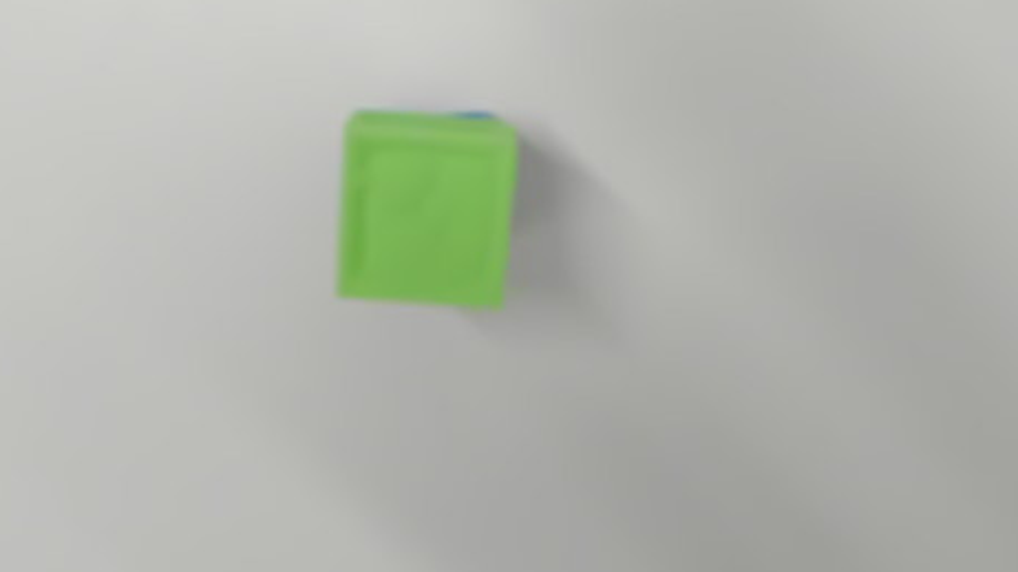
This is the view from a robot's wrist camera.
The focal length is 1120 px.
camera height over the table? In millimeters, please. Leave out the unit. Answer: 453
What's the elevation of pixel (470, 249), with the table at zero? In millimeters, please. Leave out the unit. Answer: 104
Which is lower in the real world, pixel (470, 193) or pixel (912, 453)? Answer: pixel (912, 453)
